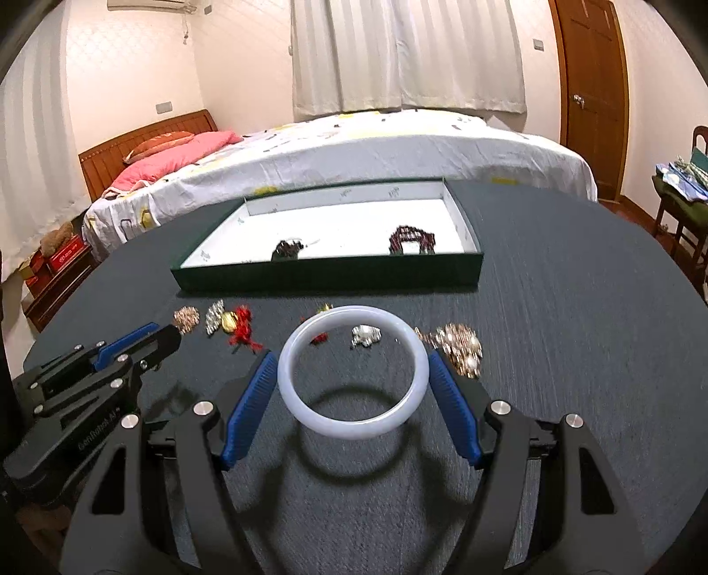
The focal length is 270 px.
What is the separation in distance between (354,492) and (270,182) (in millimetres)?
665

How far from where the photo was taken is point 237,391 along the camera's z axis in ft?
0.27

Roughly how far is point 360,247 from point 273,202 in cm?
20.5

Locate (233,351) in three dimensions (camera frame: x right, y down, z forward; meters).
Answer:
(-0.098, 0.054, 0.203)

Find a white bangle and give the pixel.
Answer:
(354, 376)

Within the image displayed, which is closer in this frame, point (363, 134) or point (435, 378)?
point (435, 378)

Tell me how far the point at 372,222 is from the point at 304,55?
188.2 centimetres

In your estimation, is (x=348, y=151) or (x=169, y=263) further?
(x=348, y=151)

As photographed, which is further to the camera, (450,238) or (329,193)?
(329,193)

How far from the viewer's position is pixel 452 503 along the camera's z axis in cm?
9.8

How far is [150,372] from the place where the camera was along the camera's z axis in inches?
7.43

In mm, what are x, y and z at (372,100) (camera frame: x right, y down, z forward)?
(131, -1254, 1538)

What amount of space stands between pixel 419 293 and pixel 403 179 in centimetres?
21.7

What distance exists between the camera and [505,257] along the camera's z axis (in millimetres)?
255

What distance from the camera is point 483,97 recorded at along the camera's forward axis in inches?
52.96

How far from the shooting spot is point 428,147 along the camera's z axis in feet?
1.70

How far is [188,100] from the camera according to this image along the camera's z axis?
1.56 m

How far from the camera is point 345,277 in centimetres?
23.5
